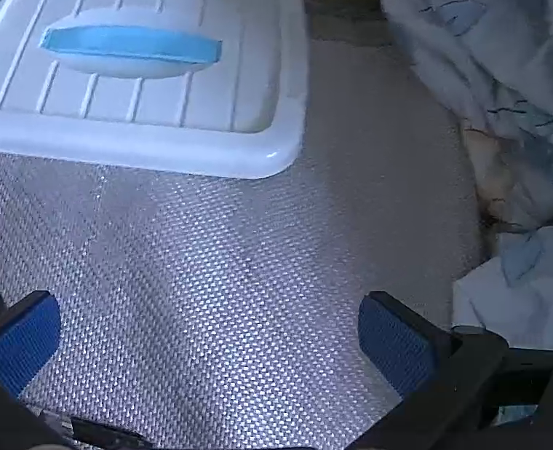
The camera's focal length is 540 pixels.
Estimate the camera's range to the spot at column 471, row 286. (Unit: centimeters) Just the number.
30.6

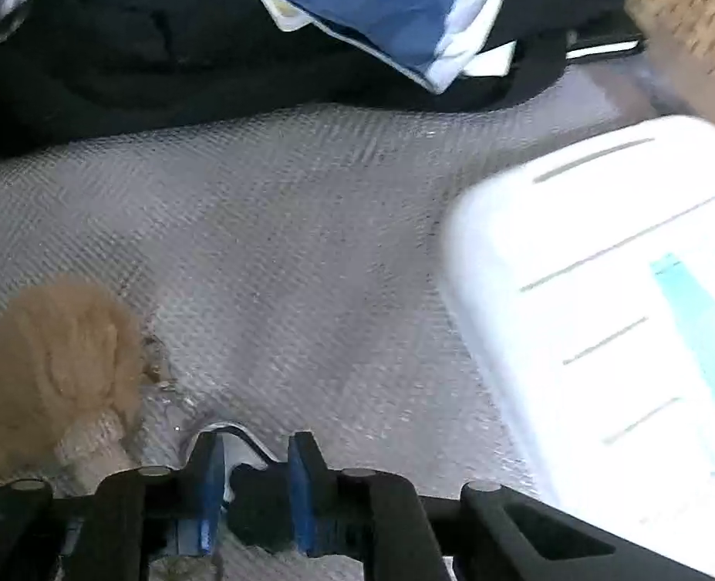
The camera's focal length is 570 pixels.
Estimate the camera's range to the spot at column 492, row 243. (Unit: centimeters) Just the number.
22.0

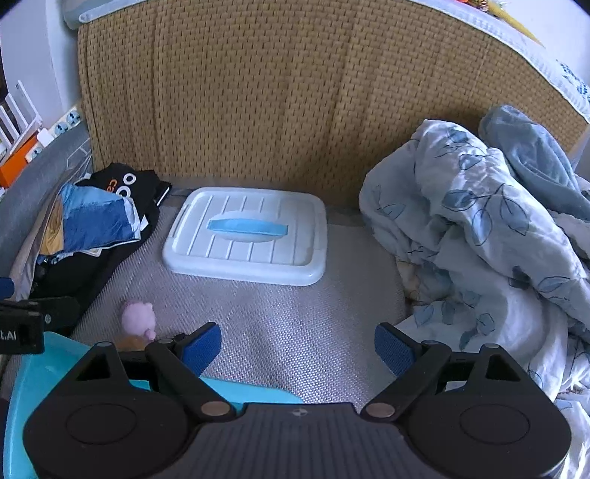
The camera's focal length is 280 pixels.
Estimate the camera's range to the spot at column 295, row 120. (Unit: centimeters) Just the number.
46.0

